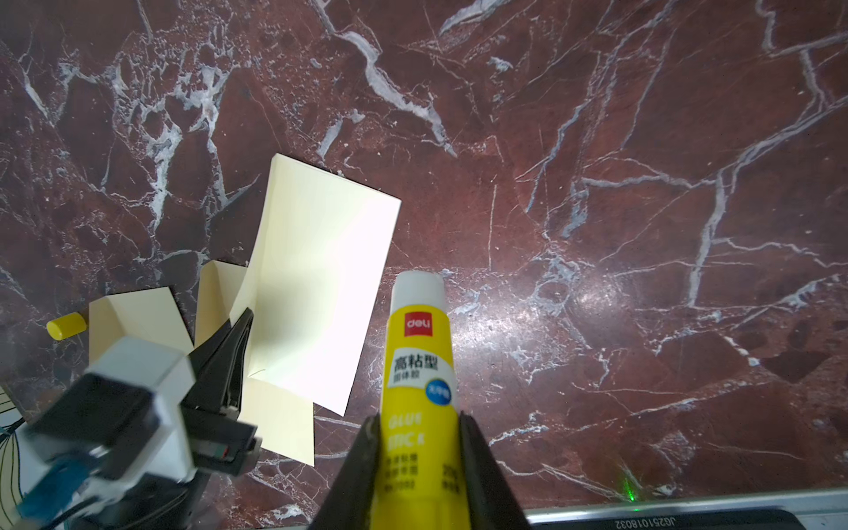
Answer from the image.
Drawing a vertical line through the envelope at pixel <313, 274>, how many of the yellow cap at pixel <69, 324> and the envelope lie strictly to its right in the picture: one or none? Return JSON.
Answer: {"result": "none"}
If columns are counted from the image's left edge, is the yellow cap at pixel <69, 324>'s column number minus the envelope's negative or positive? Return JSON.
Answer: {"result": "negative"}
